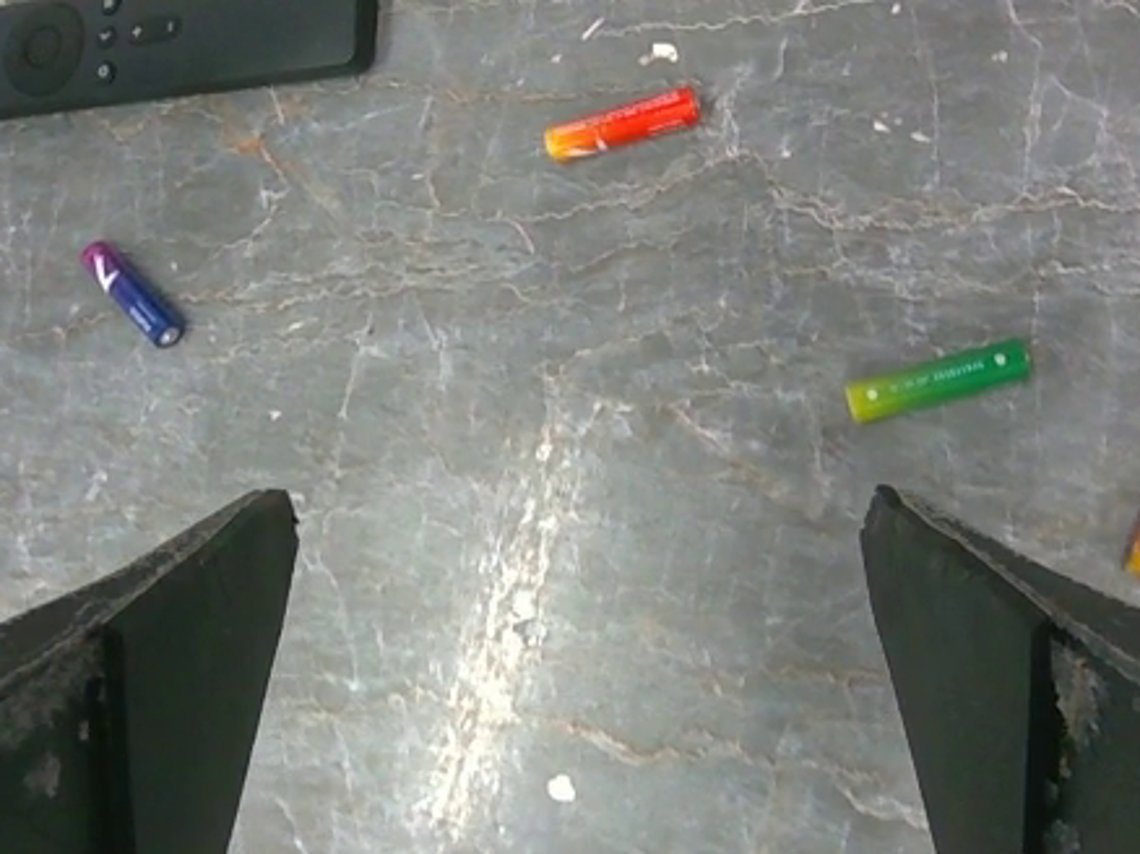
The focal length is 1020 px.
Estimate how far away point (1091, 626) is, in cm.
9.3
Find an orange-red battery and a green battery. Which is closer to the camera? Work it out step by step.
Orange-red battery: pixel (672, 110), depth ≈ 27.4 cm
Green battery: pixel (948, 378), depth ≈ 24.6 cm
Depths: 24.6 < 27.4
Answer: green battery
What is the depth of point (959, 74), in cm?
26.3
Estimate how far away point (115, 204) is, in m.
0.333
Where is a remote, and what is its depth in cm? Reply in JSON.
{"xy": [295, 19], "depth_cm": 30.8}
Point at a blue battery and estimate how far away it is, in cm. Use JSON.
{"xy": [152, 313], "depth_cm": 31.4}
